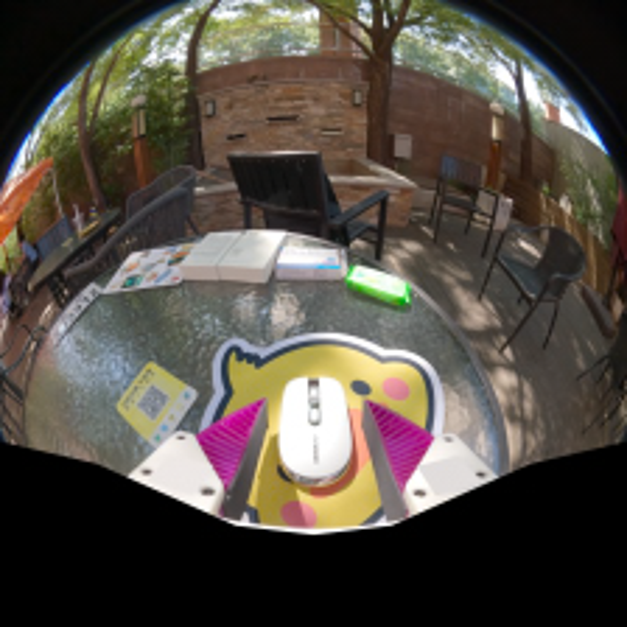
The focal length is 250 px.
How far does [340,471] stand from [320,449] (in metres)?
0.023

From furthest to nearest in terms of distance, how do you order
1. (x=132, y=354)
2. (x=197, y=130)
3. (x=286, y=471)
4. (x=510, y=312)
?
(x=197, y=130)
(x=510, y=312)
(x=132, y=354)
(x=286, y=471)

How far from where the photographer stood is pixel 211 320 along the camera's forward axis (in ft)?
0.968

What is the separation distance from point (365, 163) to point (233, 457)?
3365 mm

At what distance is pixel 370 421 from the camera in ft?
0.442

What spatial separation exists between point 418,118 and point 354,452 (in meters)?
4.709

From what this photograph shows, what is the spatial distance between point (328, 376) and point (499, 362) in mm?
1322

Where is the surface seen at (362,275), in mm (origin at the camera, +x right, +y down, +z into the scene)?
(67, -51, 332)

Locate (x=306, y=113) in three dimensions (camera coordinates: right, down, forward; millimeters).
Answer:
(-110, -2979, 2735)

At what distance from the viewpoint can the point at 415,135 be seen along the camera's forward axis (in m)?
3.108

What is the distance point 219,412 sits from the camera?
203mm

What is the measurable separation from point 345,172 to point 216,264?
3.773 metres

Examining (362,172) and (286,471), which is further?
(362,172)

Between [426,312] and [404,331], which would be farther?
[426,312]

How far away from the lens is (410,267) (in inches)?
67.34

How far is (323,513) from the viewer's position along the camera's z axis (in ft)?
0.455

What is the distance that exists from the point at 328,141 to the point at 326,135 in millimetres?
106

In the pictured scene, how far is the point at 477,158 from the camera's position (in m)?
3.234

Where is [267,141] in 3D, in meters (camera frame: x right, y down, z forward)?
(-0.710, -2.612, 3.010)

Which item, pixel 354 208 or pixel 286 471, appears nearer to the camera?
pixel 286 471

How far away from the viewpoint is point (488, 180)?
2.584m

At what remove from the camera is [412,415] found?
19.9cm

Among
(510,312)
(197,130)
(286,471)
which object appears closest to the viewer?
(286,471)
